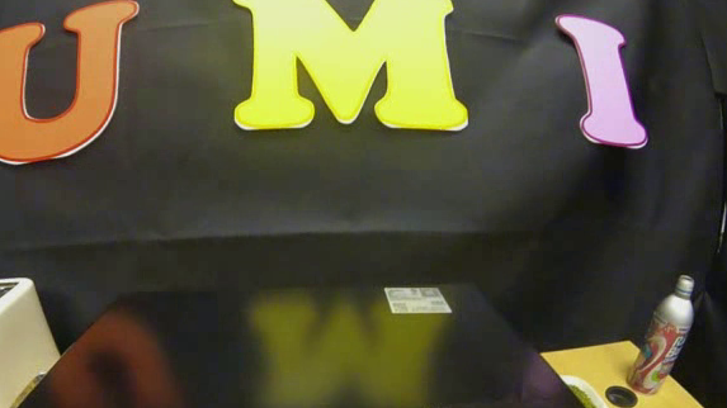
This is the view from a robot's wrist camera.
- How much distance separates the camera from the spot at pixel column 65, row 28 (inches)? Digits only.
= 17.6
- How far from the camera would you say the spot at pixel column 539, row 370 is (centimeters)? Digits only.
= 20.1
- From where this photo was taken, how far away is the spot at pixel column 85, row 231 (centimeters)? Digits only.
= 48.1
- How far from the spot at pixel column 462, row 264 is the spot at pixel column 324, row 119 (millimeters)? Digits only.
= 309
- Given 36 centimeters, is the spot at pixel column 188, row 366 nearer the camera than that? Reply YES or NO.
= YES
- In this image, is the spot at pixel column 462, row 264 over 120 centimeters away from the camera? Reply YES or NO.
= NO
